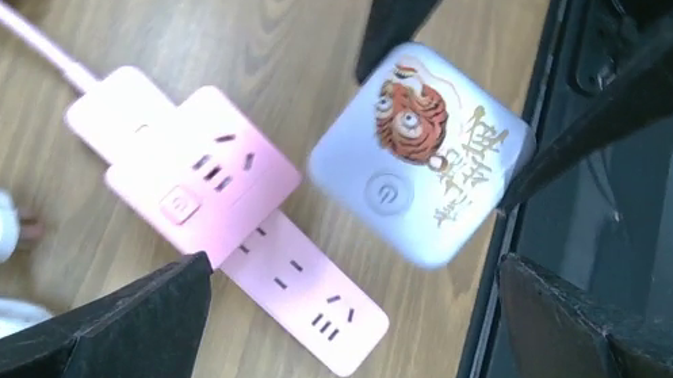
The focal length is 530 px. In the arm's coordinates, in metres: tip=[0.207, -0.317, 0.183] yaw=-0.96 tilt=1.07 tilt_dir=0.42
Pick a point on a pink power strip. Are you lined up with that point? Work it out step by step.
Pink power strip: pixel (195, 170)
Where the gripper would land, going straight down: (277, 274)
Error right in the picture ≈ -0.044 m
Error up in the picture ≈ 0.042 m
Picture right, in the arm's axes = (cos(yaw), sin(yaw)) = (cos(-0.96), sin(-0.96)) = (0.574, -0.819)
Picture up, in the arm's axes = (-sin(yaw), cos(yaw)) = (0.819, 0.574)
Move = error right * picture right + error up * picture up = -0.044 * (0.574, -0.819) + 0.042 * (0.819, 0.574) = (0.009, 0.060) m
Target = tip + move = (0.207, -0.317) + (0.009, 0.060) = (0.216, -0.257) m
Length of the move = sqrt(0.009^2 + 0.060^2) = 0.061 m
Lined up (within 0.02 m)? 0.061 >= 0.02, so no
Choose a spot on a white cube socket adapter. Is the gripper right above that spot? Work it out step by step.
White cube socket adapter: pixel (423, 151)
Where the gripper would land, going straight down: (277, 274)
Error right in the picture ≈ 0.023 m
Error up in the picture ≈ 0.035 m
Picture right, in the arm's axes = (cos(yaw), sin(yaw)) = (cos(-0.96), sin(-0.96)) = (0.574, -0.819)
Picture up, in the arm's axes = (-sin(yaw), cos(yaw)) = (0.819, 0.574)
Move = error right * picture right + error up * picture up = 0.023 * (0.574, -0.819) + 0.035 * (0.819, 0.574) = (0.042, 0.001) m
Target = tip + move = (0.207, -0.317) + (0.042, 0.001) = (0.249, -0.316) m
Length of the move = sqrt(0.042^2 + 0.001^2) = 0.042 m
Lined up (within 0.02 m)? 0.042 >= 0.02, so no
